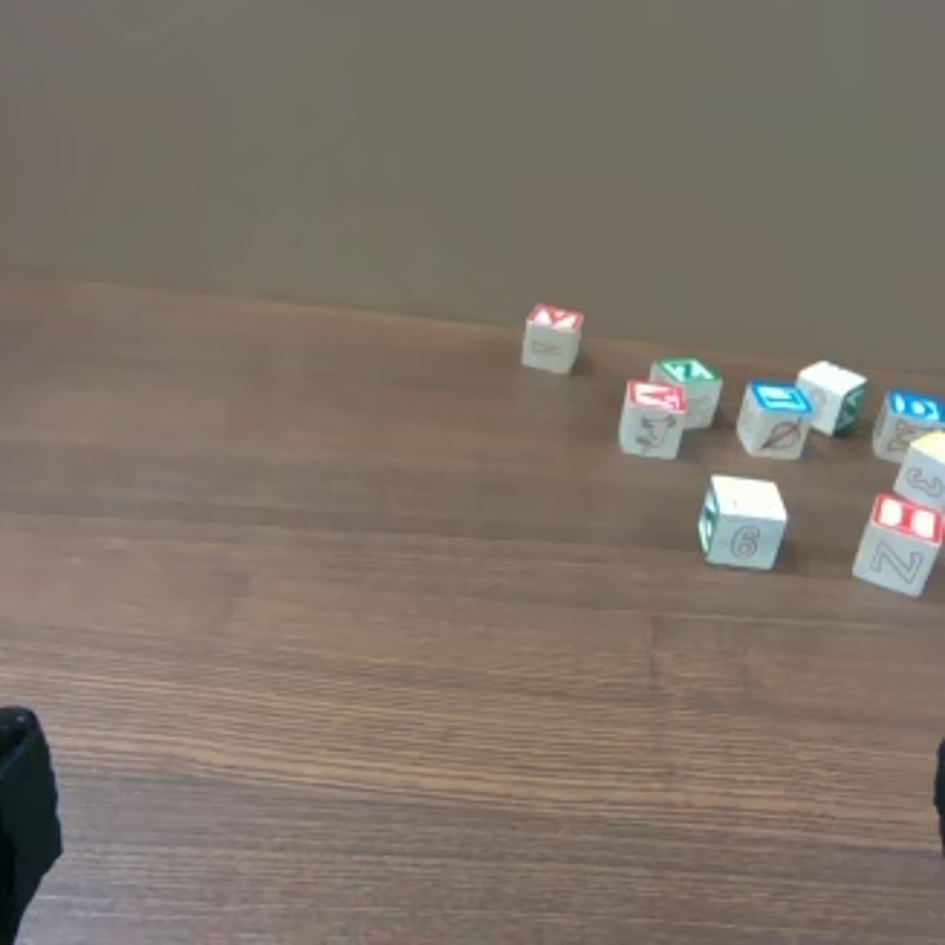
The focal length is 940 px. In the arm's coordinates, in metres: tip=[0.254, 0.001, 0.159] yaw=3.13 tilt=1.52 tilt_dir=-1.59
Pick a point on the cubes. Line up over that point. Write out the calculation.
Cubes: pixel (914, 472)
Spot straight below the gripper: below the picture
Error right in the picture: about 0.227 m
Error up in the picture: about 0.349 m
Picture right, in the arm's axes = (cos(yaw), sin(yaw)) = (cos(3.13), sin(3.13)) = (-1.000, 0.012)
Picture up, in the arm's axes = (-sin(yaw), cos(yaw)) = (-0.012, -1.000)
Move = error right * picture right + error up * picture up = 0.227 * (-1.000, 0.012) + 0.349 * (-0.012, -1.000) = (-0.231, -0.346) m
Goal = tip + move = (0.254, 0.001) + (-0.231, -0.346) = (0.023, -0.345) m
Length of the move = sqrt((-0.231)^2 + (-0.346)^2) = 0.416 m
Already lined up (within 0.02 m)? 0.416 >= 0.02, so no
